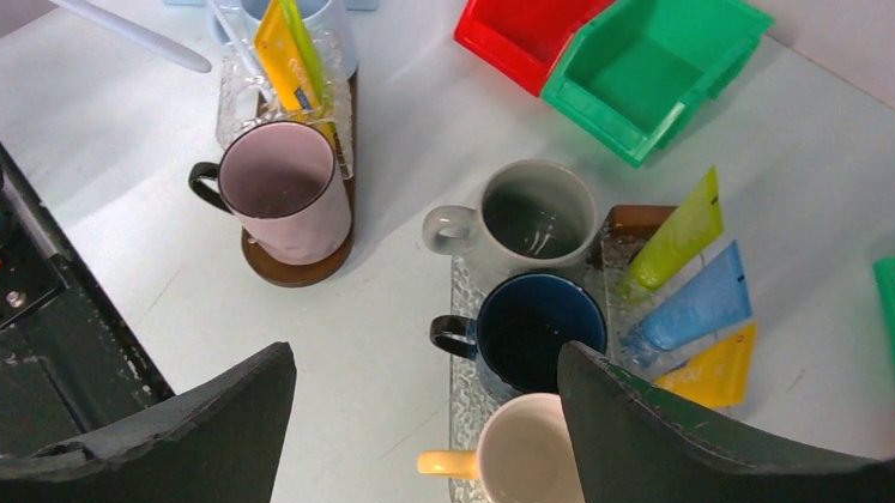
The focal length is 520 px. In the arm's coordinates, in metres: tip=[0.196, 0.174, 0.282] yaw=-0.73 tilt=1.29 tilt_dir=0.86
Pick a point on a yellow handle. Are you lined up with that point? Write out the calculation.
Yellow handle: pixel (452, 464)
Spot straight below the gripper: (452, 449)
Error right in the image ≈ 0.003 m
Error up in the image ≈ -0.018 m
Image right, in the arm's axes = (cos(yaw), sin(yaw)) = (cos(-0.73), sin(-0.73)) = (0.745, -0.667)
Image up, in the arm's axes = (-sin(yaw), cos(yaw)) = (0.667, 0.745)
Move = error right × image right + error up × image up = 0.003 × (0.745, -0.667) + (-0.018) × (0.667, 0.745) = (-0.010, -0.015) m
Goal = tip + move = (0.196, 0.174) + (-0.010, -0.015) = (0.186, 0.159) m
Distance to move = √((-0.010)² + (-0.015)²) = 0.018 m
Lined up (within 0.02 m)? 0.018 < 0.02, so yes
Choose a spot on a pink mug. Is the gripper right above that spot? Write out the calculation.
Pink mug: pixel (282, 194)
Spot straight below the gripper: (452, 449)
Error right in the image ≈ -0.143 m
Error up in the image ≈ 0.210 m
Image right, in the arm's axes = (cos(yaw), sin(yaw)) = (cos(-0.73), sin(-0.73)) = (0.745, -0.667)
Image up, in the arm's axes = (-sin(yaw), cos(yaw)) = (0.667, 0.745)
Move = error right × image right + error up × image up = -0.143 × (0.745, -0.667) + 0.210 × (0.667, 0.745) = (0.034, 0.252) m
Goal = tip + move = (0.196, 0.174) + (0.034, 0.252) = (0.230, 0.426) m
Distance to move = √(0.034² + 0.252²) = 0.254 m
Lined up (within 0.02 m)? 0.254 ≥ 0.02, so no
